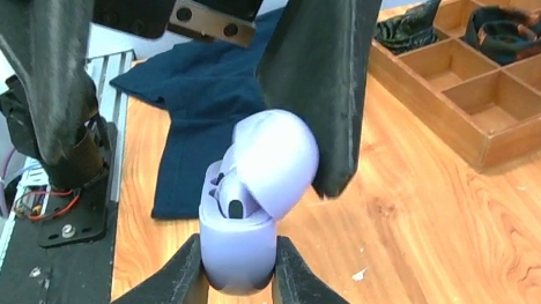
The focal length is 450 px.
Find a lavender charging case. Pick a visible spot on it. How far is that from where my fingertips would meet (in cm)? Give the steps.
Where the fingertips would meet: pixel (241, 247), depth ≈ 14.9 cm
Lavender charging case: pixel (271, 156), depth ≈ 10.7 cm
Ahead = object depth − fingertip depth = 10.7 − 14.9 = -4.2 cm
Right of the fingertips ≈ 0.9 cm
Down from the fingertips ≈ -2.7 cm
Total distance = √(ahead² + right² + down²) = √((-4.2)² + 0.9² + (-2.7)²) = 5.1 cm
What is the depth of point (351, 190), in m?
0.47
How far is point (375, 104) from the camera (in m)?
0.56
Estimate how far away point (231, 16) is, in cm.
17.5
